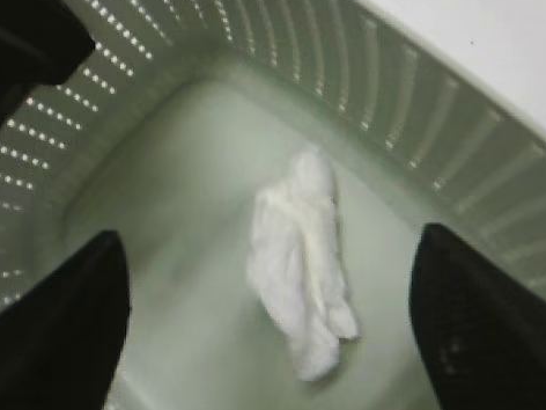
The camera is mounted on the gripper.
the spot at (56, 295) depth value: 0.092 metres
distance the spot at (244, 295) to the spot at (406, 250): 0.087 metres
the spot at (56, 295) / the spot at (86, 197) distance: 0.251 metres
